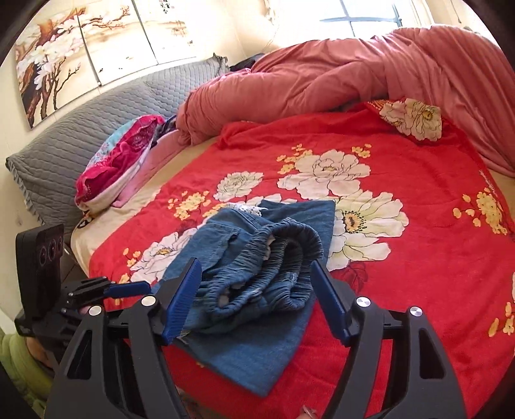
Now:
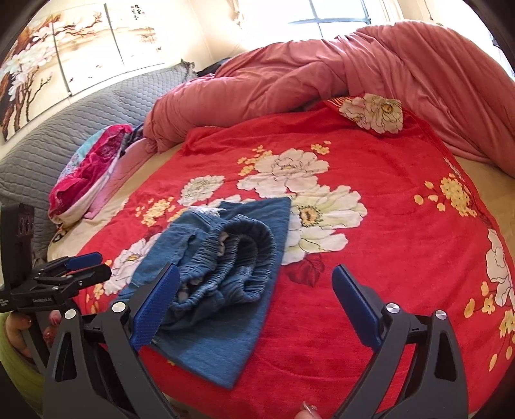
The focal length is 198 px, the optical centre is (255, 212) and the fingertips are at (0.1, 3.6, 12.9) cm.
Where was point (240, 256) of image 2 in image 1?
[284, 261]
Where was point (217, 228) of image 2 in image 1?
[264, 231]
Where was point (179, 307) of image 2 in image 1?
[219, 313]
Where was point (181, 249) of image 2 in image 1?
[220, 249]
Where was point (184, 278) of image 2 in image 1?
[227, 282]
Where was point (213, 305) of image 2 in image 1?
[255, 312]
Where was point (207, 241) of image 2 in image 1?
[251, 244]
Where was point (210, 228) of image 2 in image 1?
[254, 229]
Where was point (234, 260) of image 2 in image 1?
[280, 265]
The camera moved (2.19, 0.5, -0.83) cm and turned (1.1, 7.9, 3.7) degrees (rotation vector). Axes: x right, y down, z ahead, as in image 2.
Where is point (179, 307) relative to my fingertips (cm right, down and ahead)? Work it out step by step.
In image 1: (219, 313)
Lens distortion: too large to triangulate
Depth ~ 14.3 cm
Right of the camera ~ -6.4 cm
Down from the camera ~ 8.0 cm
From the fingertips = (right, down, depth) - fingertips = (-6.4, 8.0, 14.3) - (0.1, 3.6, 12.9) = (-6.5, 4.4, 1.4) cm
Between the fingers? no
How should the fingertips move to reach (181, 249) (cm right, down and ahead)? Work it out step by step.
In image 1: (220, 249)
Lens distortion: too large to triangulate
Depth ~ 21.8 cm
Right of the camera ~ -8.7 cm
Down from the camera ~ 4.4 cm
From the fingertips = (right, down, depth) - fingertips = (-8.7, 4.4, 21.8) - (0.1, 3.6, 12.9) = (-8.8, 0.8, 8.9) cm
Between the fingers? no
